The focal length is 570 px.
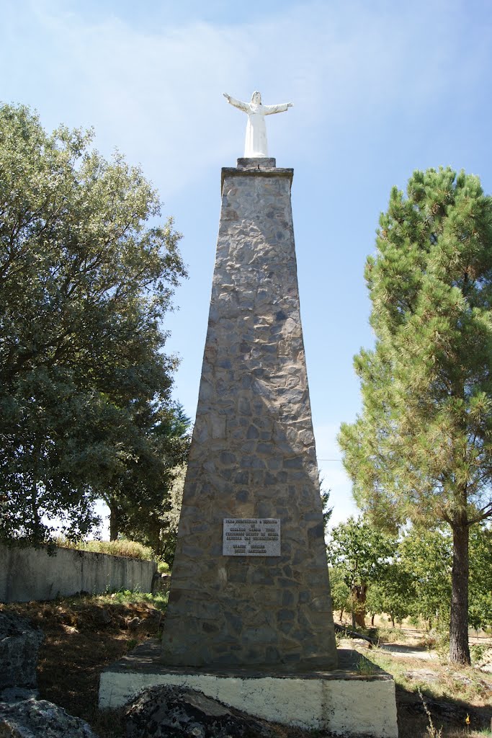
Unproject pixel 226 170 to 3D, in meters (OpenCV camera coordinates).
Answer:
(-0.31, -3.14, 9.00)

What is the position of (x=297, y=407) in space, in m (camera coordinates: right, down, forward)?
(0.72, 0.53, 7.89)

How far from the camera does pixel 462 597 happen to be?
478 inches

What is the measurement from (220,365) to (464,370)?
6601mm

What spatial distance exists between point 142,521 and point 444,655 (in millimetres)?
7271

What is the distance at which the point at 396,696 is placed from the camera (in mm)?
8297

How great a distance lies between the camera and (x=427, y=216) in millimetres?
14297

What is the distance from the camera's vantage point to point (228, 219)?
8852mm

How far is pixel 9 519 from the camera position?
339 inches

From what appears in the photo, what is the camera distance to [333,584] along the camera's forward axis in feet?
66.9

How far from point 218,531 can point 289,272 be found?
389 cm

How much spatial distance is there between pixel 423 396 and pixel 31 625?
9.16m

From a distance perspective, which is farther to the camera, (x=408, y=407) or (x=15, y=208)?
(x=408, y=407)

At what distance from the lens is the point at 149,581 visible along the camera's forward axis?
60.1 feet

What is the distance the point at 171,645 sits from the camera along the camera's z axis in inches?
273

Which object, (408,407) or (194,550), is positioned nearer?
(194,550)

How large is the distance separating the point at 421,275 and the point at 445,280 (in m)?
0.59

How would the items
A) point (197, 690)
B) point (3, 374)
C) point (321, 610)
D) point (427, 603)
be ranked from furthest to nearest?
point (427, 603) → point (3, 374) → point (321, 610) → point (197, 690)

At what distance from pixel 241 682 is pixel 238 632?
0.94m

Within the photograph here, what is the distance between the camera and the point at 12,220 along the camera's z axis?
983 centimetres

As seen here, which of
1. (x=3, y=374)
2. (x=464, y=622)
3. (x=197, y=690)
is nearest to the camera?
(x=197, y=690)

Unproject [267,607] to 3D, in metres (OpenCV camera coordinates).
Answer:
(0.27, 2.97, 7.08)

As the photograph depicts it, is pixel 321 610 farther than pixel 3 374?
No
